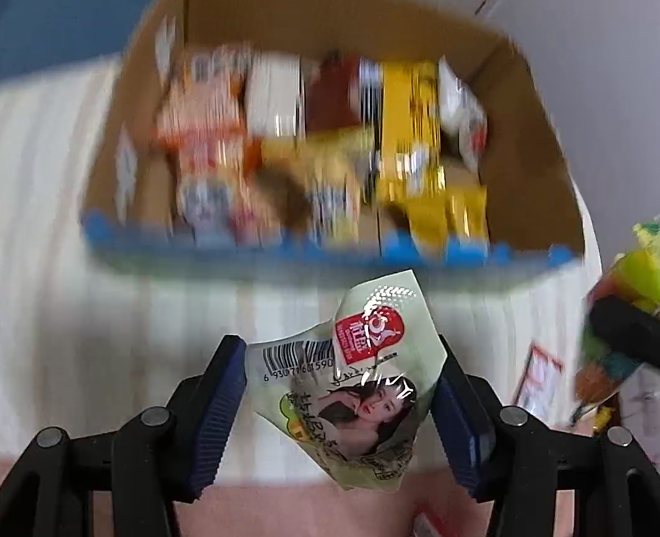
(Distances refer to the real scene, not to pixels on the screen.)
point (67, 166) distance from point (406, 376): 249 millimetres
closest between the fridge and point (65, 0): Fridge not visible
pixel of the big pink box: Not in frame
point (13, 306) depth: 185 millimetres
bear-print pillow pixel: No bear-print pillow in view
